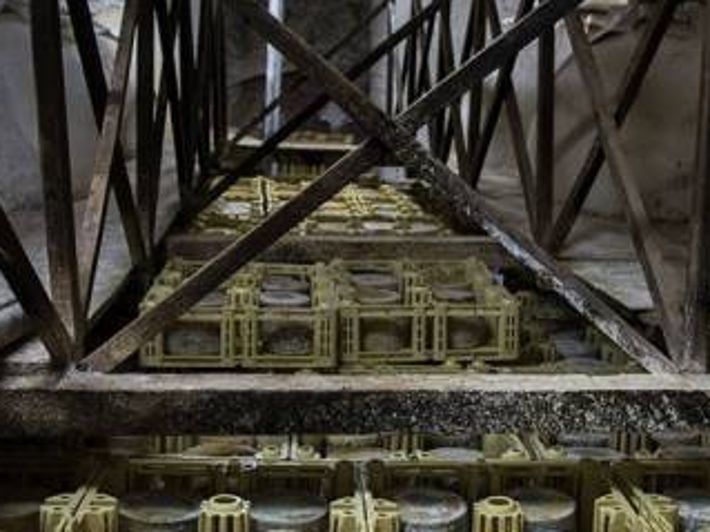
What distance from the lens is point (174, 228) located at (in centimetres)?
546

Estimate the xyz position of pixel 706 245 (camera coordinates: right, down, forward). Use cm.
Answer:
(104, -6, 319)

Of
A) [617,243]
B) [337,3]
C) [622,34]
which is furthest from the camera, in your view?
[337,3]

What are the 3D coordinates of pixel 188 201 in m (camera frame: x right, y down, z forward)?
(-0.84, -0.33, 5.86)

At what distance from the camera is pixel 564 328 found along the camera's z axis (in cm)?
482

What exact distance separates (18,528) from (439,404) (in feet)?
3.53

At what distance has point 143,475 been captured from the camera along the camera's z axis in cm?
309

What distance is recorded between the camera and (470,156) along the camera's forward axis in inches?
254

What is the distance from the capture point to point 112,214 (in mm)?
6302

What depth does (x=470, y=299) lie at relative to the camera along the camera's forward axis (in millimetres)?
3982

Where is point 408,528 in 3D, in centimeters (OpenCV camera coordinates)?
(13, 65, 274)

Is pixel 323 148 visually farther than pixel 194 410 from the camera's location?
Yes

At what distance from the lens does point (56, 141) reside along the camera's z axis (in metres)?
2.98

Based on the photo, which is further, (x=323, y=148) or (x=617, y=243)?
(x=323, y=148)

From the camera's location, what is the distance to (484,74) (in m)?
3.28

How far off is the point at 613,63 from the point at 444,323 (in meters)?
4.38

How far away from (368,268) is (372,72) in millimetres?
11416

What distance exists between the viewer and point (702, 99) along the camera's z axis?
10.5ft

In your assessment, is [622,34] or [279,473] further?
[622,34]

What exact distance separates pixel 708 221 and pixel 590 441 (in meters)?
0.79

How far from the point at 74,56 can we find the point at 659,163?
4353mm

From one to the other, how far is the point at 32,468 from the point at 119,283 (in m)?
1.14

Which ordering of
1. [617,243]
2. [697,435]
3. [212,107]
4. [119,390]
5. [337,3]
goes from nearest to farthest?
[119,390], [697,435], [617,243], [212,107], [337,3]
